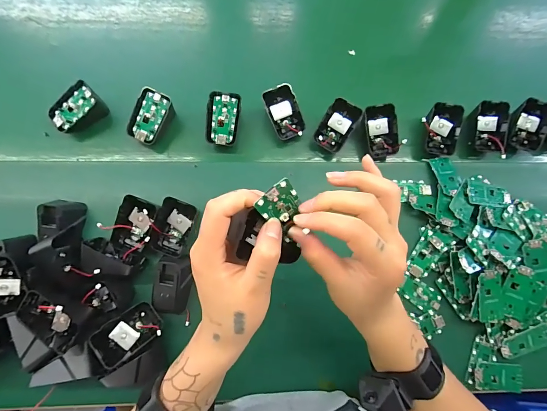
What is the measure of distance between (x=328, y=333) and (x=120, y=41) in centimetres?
52.5

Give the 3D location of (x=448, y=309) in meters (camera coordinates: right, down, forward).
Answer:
(0.224, 0.133, 0.386)

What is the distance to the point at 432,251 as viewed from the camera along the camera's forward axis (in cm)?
39.3

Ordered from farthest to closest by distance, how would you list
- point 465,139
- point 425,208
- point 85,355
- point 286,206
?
point 465,139
point 425,208
point 85,355
point 286,206

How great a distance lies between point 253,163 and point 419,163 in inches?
9.33

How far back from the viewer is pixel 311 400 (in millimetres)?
334

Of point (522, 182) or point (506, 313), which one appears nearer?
point (506, 313)

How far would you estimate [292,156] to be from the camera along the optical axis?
1.444 feet

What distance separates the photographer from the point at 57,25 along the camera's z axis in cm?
46.7

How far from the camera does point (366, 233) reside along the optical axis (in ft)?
0.683

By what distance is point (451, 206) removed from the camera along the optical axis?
38.9 cm

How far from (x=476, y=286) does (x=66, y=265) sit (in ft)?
1.612

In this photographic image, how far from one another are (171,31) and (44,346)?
0.457 meters

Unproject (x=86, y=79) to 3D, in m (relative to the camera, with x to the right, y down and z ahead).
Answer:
(-0.296, -0.199, 0.488)

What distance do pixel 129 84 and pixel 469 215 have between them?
0.539 m

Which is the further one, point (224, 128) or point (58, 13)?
point (58, 13)

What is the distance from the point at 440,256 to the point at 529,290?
10.6 centimetres

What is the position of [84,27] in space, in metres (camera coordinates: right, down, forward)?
(-0.287, -0.272, 0.469)

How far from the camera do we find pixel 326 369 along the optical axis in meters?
0.373

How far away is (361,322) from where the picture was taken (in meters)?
0.271

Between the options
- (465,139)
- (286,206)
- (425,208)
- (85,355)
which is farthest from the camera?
(465,139)

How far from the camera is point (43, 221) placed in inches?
14.61

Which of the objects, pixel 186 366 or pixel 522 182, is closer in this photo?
pixel 186 366
